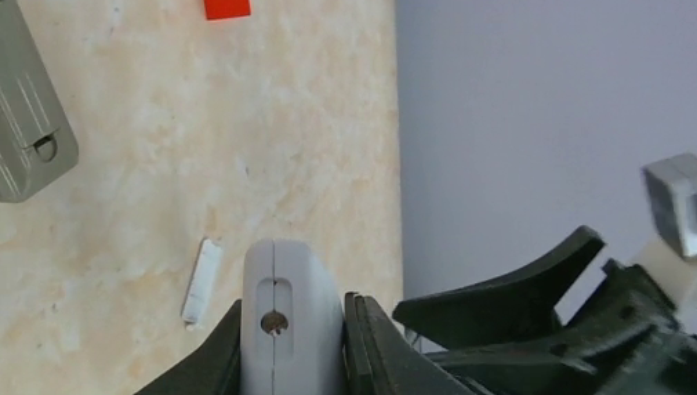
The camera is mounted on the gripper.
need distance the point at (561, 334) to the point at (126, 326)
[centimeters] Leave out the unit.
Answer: 23.1
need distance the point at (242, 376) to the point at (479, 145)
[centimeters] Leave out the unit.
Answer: 74.8
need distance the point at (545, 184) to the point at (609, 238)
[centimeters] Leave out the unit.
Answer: 10.4
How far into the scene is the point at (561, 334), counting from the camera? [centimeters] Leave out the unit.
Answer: 28.1
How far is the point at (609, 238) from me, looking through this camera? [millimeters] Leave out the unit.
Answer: 780
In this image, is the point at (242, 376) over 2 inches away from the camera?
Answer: yep
